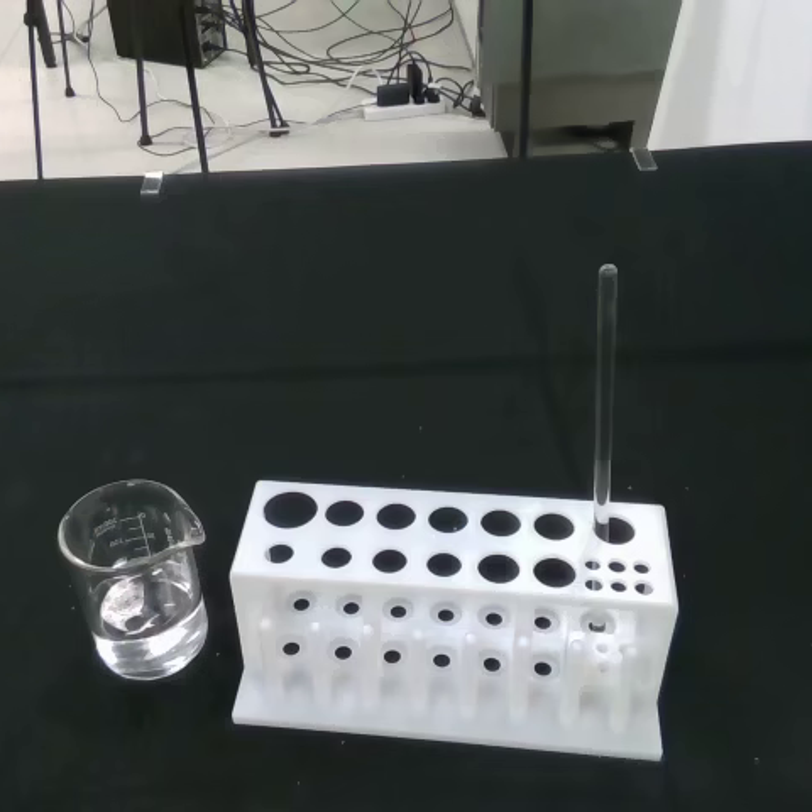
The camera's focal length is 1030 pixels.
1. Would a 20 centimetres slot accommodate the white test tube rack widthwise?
Yes
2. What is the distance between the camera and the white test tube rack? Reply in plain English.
The scene depth at the white test tube rack is 54.7 centimetres.
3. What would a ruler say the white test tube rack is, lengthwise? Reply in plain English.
Measured end to end, the white test tube rack is approximately 22.7 centimetres.
